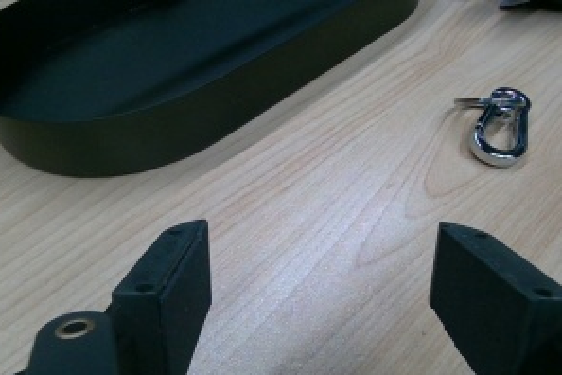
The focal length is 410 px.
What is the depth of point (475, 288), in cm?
8.2
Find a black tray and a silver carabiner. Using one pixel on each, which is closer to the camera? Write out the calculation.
Black tray: at (106, 84), depth: about 22.8 cm
Silver carabiner: at (506, 107), depth: about 18.6 cm
Compare the depths: 18.6 < 22.8
Closer to the camera: silver carabiner
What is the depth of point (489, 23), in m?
0.248
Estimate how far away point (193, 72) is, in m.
0.230
